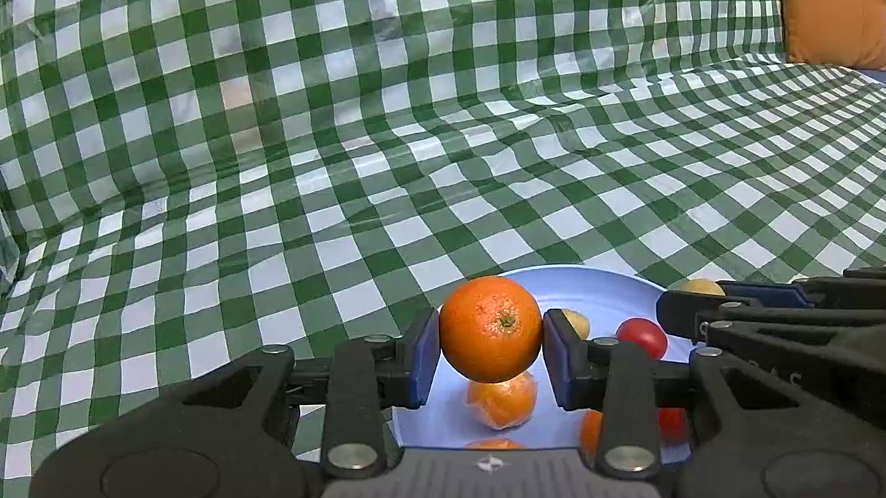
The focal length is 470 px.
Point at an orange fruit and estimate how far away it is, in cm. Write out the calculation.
Pixel: (491, 321)
Endpoints: (490, 276), (490, 383)
Size in the image = 383 − 276 = 107 px
Physical size ≈ 3.6 cm
Distance = focal length × physical size / size in the image = 470 × 3.6 / 107 = 15.8 cm
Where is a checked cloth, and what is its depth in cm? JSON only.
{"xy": [322, 67], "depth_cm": 48.5}
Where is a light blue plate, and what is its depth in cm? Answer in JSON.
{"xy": [607, 298], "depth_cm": 31.0}
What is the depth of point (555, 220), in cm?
40.2
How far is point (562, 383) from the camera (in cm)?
10.5
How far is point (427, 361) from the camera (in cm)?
11.7
